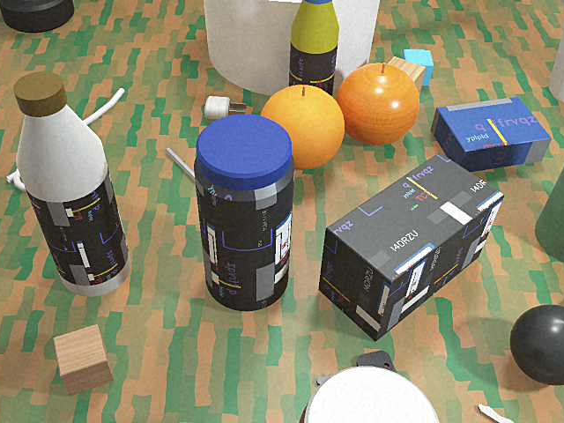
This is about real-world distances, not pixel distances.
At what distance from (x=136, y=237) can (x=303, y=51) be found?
0.23 metres

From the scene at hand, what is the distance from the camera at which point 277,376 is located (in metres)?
0.46

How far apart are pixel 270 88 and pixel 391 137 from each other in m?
0.15

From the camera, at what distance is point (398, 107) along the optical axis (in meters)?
0.58

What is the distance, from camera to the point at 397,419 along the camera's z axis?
31.4 cm

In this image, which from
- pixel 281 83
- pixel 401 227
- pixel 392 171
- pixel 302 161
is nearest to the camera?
pixel 401 227

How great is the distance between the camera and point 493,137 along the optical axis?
0.60 meters

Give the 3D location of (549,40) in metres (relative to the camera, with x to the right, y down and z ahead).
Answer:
(0.330, -0.212, 0.774)

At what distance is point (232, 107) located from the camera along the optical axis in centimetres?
65.9

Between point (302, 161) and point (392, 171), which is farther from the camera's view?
point (392, 171)

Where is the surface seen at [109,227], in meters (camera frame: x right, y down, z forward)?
(-0.129, 0.012, 0.459)

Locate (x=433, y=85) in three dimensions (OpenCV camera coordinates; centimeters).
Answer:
(17.0, -14.2, 70.4)

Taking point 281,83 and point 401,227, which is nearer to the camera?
point 401,227

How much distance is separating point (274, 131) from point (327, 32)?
0.21 m

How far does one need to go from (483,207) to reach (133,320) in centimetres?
28.2

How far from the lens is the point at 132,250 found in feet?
1.74

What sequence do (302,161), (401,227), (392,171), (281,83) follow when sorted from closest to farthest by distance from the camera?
(401,227)
(302,161)
(392,171)
(281,83)

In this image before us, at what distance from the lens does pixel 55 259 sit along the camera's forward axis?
1.552 feet

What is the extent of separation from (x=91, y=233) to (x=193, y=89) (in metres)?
0.29

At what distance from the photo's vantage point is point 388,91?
1.896 feet

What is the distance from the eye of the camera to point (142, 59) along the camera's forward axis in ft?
2.38

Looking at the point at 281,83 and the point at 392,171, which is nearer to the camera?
the point at 392,171

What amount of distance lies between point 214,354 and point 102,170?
0.525ft
